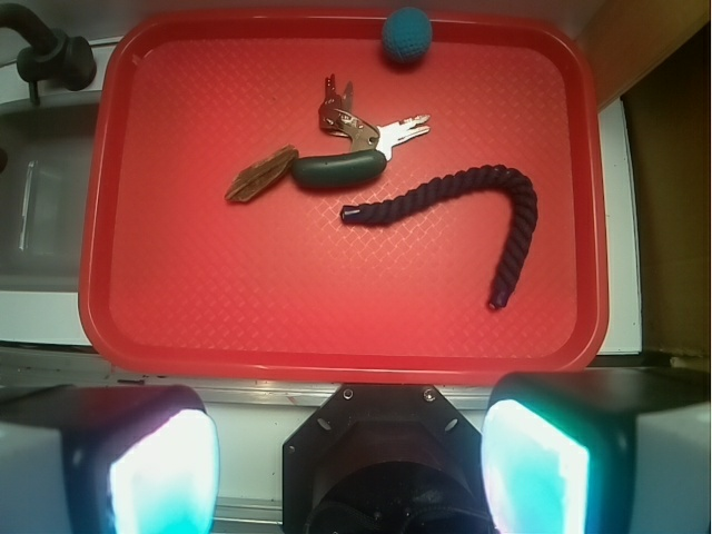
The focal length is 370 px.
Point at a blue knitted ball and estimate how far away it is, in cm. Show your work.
Pixel: (407, 36)
Endpoints: (382, 36), (432, 36)
Apparent size = 432 − 382 = 50 px
Real size ≈ 4.0 cm
Depth = focal length × real size / apparent size = 370 × 4.0 / 50 = 29.6 cm
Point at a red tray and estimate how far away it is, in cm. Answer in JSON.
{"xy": [335, 334], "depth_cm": 28.9}
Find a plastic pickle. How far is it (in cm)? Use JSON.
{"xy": [339, 171], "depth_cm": 28.2}
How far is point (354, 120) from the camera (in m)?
0.299
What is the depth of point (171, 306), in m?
0.292
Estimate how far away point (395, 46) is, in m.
0.287
